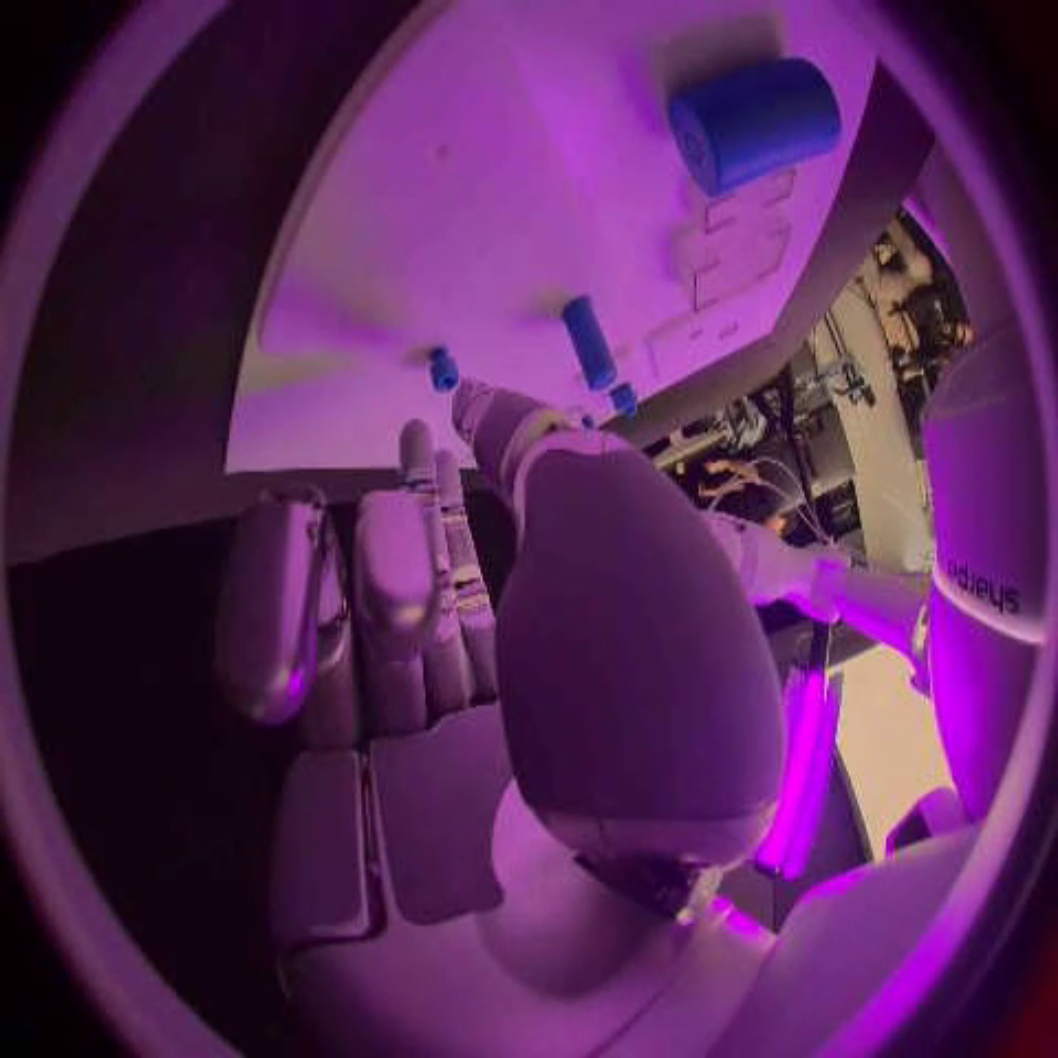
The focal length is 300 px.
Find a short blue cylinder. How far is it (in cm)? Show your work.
Location: (589, 342)
Edge pixels: (573, 299), (605, 386)
Apparent size = √((605 − 573)² + (386 − 299)²) = 93 px
Physical size ≈ 4.3 cm
Distance from the camera = focal length × physical size / apparent size = 300 × 4.3 / 93 = 13.9 cm
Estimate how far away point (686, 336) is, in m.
0.219
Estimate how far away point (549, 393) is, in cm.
24.1
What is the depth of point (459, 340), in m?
0.140
